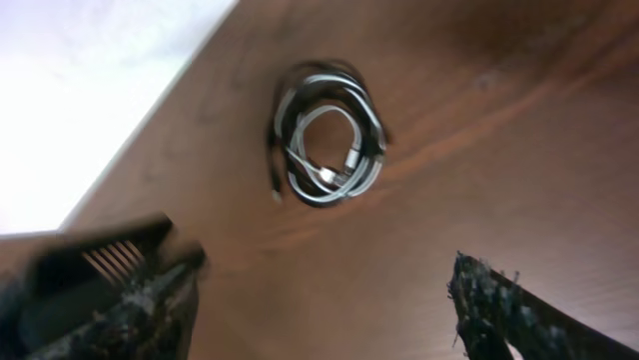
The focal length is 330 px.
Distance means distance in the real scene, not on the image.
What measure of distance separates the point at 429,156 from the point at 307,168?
0.471ft

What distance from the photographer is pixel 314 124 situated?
0.381 meters

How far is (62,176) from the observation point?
67.6 cm

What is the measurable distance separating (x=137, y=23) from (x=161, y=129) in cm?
19.6

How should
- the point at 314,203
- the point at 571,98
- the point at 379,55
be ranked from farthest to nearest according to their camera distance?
1. the point at 314,203
2. the point at 379,55
3. the point at 571,98

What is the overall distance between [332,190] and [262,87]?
0.178m

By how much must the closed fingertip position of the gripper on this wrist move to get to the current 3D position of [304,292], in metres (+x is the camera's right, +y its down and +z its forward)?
(-0.015, 0.099, 0.287)

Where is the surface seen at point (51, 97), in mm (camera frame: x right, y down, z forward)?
(-408, -125, 494)

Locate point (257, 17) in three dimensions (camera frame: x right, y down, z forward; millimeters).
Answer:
(-82, -221, 444)

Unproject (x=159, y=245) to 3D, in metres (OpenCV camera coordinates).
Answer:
(-0.115, 0.049, 0.237)

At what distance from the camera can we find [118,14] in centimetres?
42.0

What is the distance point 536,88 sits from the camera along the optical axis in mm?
251

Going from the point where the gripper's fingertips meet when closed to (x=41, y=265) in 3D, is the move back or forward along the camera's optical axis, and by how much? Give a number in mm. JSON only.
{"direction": "forward", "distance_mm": 102}

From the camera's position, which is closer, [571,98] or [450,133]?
[571,98]

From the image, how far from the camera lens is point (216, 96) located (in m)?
0.493

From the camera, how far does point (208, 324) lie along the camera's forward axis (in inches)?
19.26

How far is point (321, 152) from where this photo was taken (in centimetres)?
37.3

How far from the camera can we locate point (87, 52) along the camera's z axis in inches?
17.73

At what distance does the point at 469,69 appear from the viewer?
281mm

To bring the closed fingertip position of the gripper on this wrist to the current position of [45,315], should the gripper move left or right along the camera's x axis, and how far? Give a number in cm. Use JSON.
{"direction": "left", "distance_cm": 13.8}

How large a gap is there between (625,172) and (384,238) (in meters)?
0.188

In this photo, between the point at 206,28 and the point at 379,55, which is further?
the point at 206,28

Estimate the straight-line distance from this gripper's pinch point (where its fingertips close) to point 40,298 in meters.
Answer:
0.169

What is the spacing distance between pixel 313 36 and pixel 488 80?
20.7 centimetres

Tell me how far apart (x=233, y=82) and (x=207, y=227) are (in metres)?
0.221

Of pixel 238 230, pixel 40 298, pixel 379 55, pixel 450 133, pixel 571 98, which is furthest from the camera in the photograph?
pixel 238 230
